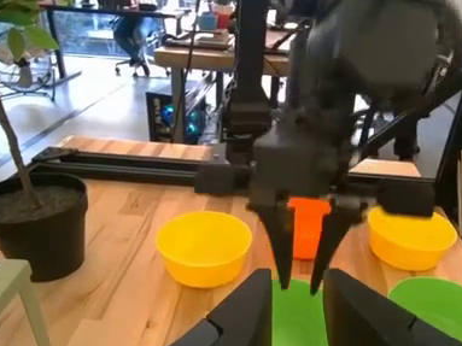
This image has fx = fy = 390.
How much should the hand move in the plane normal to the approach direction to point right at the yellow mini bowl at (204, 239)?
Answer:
9.4 cm left, 15.1 cm down
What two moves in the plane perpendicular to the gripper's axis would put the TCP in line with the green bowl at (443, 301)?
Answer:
19.3 cm right, 18.3 cm down
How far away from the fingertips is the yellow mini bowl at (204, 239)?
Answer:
43.8 cm
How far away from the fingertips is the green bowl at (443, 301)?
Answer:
39.5 cm
